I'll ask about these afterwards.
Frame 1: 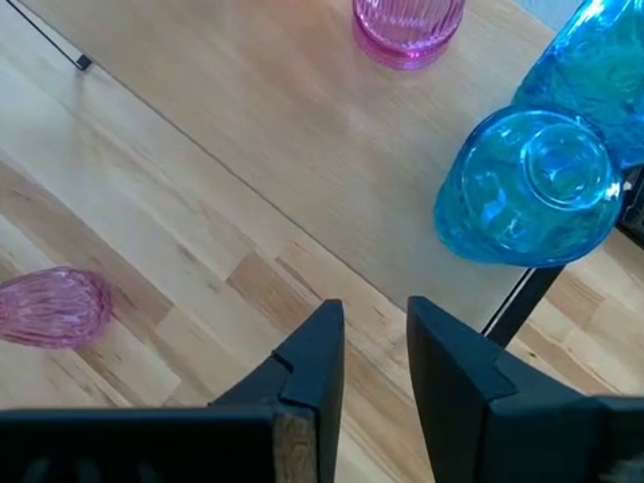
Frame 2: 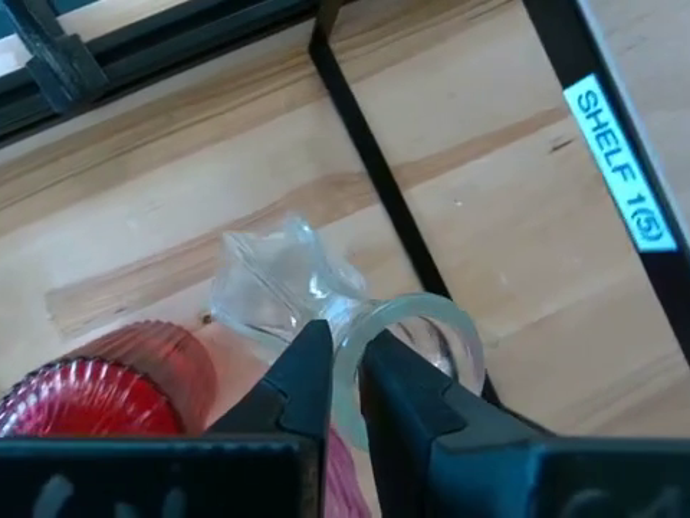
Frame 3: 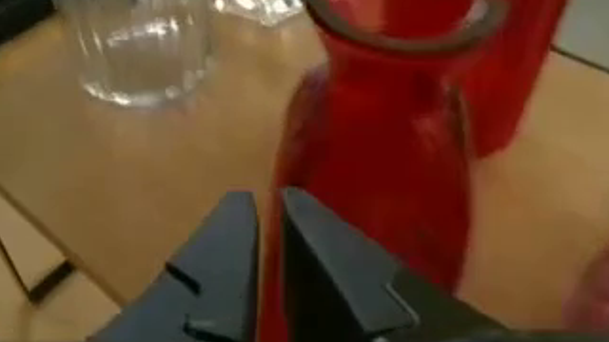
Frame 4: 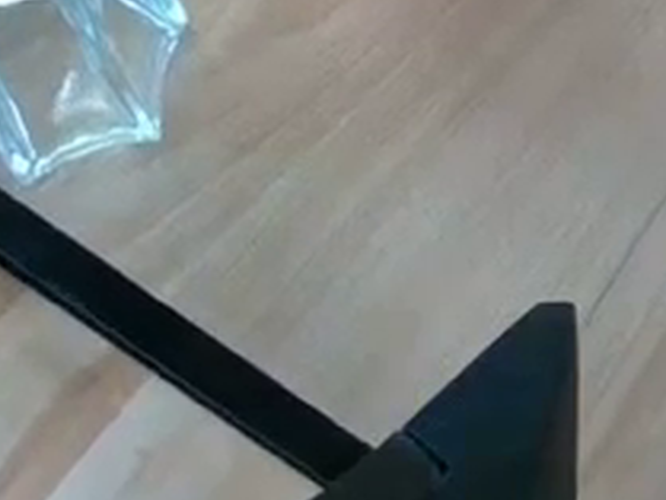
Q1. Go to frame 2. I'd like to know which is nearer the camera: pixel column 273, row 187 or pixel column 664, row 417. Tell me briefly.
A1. Pixel column 273, row 187 is the nearer one.

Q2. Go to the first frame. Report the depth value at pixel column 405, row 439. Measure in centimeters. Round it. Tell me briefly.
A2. That's 38 centimeters.

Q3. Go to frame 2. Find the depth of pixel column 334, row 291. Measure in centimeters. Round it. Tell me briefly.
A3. Somewhere near 14 centimeters.

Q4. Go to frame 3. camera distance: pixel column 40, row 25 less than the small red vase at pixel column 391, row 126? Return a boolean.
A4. false

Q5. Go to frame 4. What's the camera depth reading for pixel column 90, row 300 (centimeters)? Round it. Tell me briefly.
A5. Approximately 24 centimeters.

